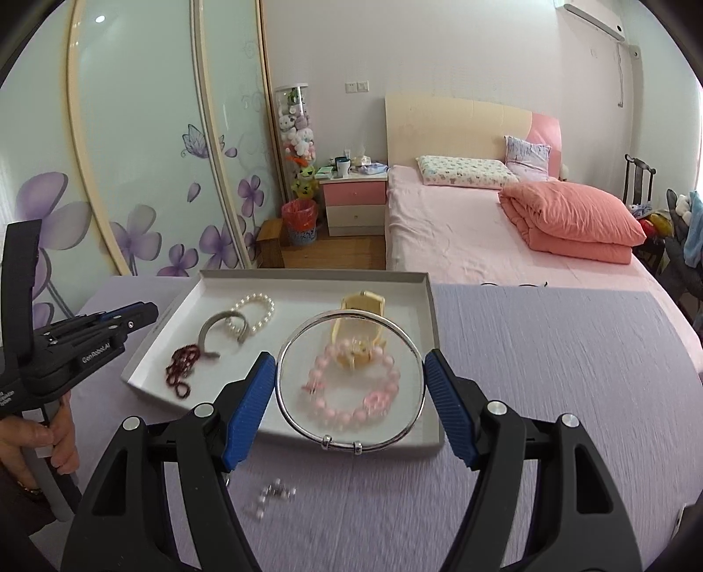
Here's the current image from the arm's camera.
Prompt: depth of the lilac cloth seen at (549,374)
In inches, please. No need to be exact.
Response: about 9 inches

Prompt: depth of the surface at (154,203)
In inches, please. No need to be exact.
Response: about 34 inches

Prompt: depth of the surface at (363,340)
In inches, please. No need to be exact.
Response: about 10 inches

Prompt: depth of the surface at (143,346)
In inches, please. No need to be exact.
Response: about 10 inches

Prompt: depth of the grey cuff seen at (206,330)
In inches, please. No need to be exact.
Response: about 12 inches

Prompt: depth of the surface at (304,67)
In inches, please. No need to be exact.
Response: about 61 inches

